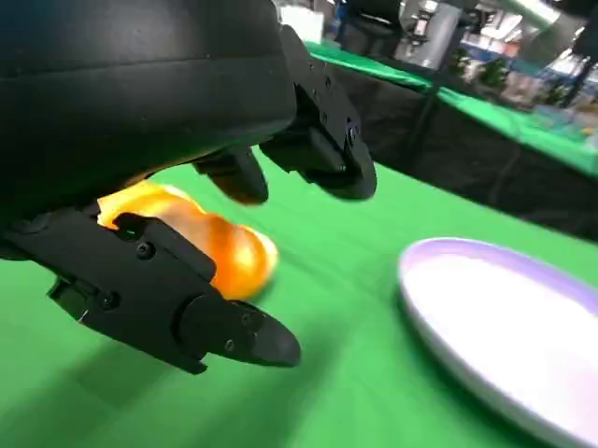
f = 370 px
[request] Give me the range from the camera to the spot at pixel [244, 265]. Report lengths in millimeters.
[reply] 187 millimetres.
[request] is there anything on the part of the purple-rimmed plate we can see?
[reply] No, the visible part of the plate is empty.
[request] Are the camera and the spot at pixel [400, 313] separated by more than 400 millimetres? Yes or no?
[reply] No.
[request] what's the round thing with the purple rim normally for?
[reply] serving or holding food
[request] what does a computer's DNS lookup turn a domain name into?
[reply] an IP address
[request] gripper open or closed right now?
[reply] open
